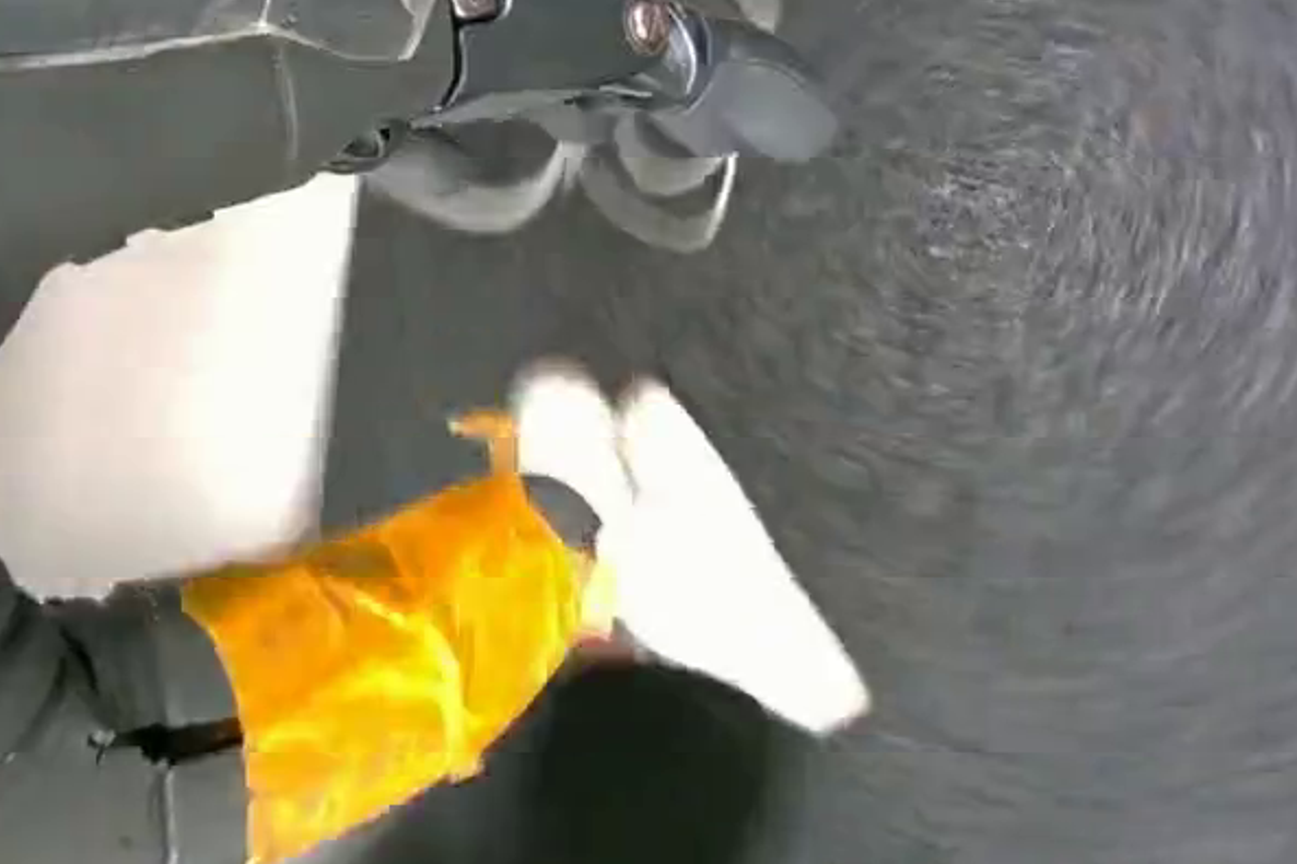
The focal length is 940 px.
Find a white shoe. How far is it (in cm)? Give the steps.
Location: (714, 606)
Edges: (628, 627), (768, 537)
Size in pixels = √((768 - 628)² + (627 - 537)²) = 166 px
Actual size ≈ 11.8 cm
Distance = focal length × actual size / size in pixels = 940 × 11.8 / 166 = 66.8 cm
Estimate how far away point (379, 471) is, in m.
1.015
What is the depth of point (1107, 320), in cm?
57.3
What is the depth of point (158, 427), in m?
0.927
